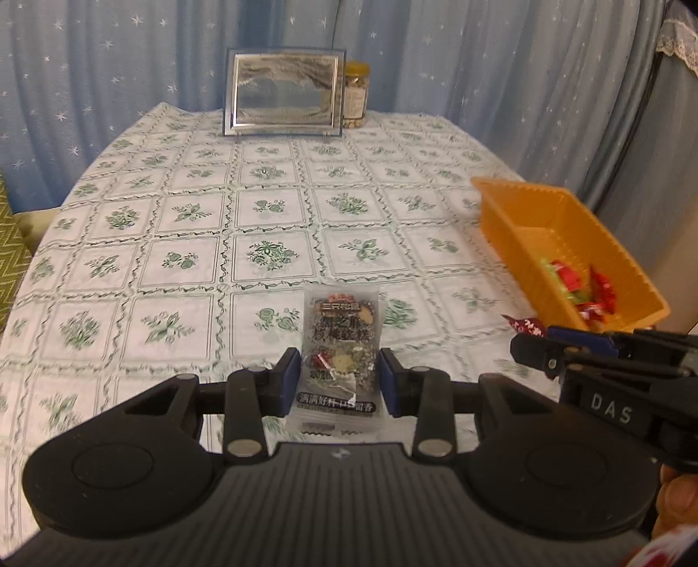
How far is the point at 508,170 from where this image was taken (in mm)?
564

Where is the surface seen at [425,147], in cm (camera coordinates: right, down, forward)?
(17.0, -25.5, 59.6)

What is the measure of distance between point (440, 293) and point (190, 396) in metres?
0.283

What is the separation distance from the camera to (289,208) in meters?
0.396

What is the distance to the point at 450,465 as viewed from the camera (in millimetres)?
56

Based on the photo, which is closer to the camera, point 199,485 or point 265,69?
point 199,485

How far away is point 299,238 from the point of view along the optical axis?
35.9 cm

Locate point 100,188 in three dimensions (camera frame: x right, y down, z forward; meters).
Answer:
(-0.371, -0.135, 0.390)

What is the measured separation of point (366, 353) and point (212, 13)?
2.617ft

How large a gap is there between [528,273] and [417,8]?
73.0 centimetres

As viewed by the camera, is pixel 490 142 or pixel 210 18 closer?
pixel 210 18

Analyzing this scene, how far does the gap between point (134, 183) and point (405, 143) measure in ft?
1.611

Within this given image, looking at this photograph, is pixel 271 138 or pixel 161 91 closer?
pixel 271 138

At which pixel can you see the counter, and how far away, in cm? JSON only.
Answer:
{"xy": [271, 218], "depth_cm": 37.9}

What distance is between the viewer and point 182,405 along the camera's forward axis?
0.074 meters

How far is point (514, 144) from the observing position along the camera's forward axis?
0.888 metres

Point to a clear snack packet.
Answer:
[340, 349]

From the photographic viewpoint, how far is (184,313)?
0.885 feet

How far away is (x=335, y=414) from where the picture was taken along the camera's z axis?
0.434 feet
